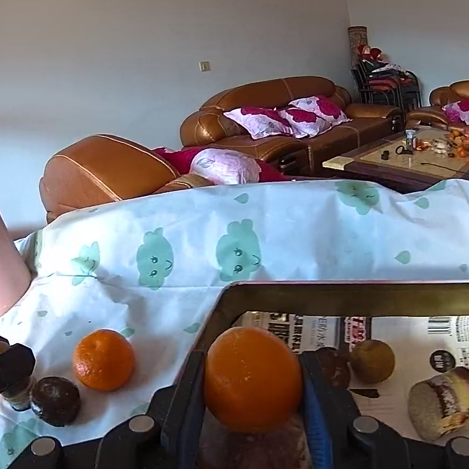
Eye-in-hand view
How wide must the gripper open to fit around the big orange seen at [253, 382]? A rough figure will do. 3 cm
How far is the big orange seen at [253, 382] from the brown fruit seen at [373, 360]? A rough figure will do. 11 cm
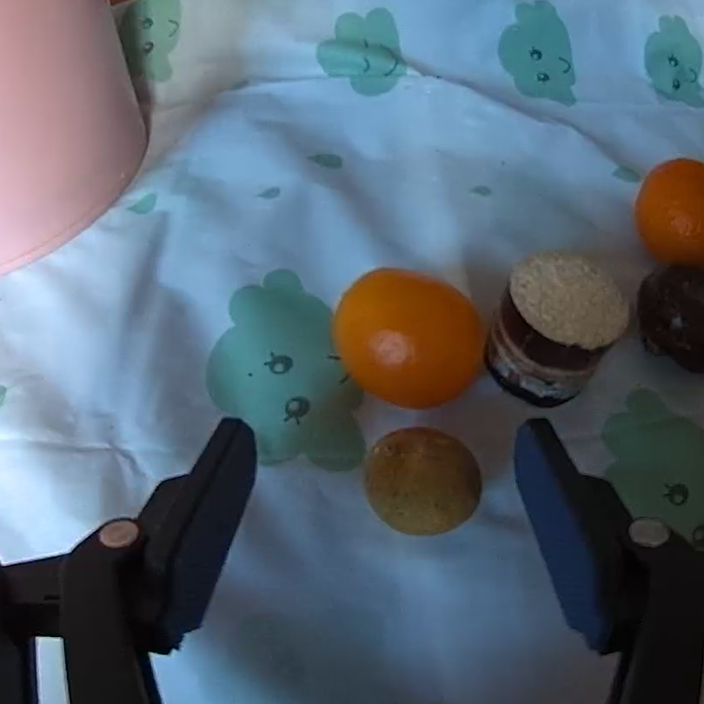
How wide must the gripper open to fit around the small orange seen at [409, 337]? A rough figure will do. 4 cm
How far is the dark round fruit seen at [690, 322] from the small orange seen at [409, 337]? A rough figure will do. 8 cm
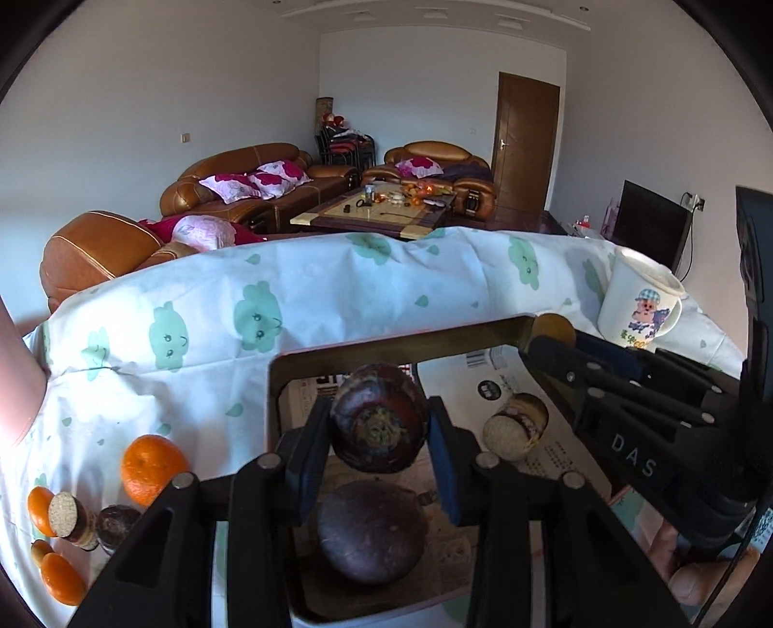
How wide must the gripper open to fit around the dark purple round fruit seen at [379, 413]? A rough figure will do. 3 cm
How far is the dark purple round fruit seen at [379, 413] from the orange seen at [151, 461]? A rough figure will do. 14 cm
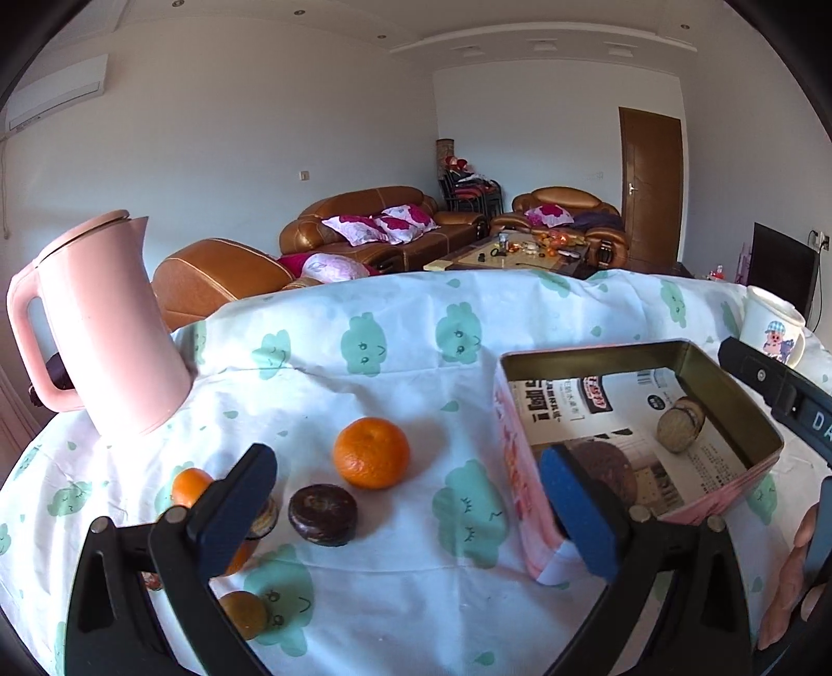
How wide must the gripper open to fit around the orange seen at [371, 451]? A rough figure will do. 5 cm
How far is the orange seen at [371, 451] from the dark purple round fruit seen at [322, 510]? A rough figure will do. 4 cm
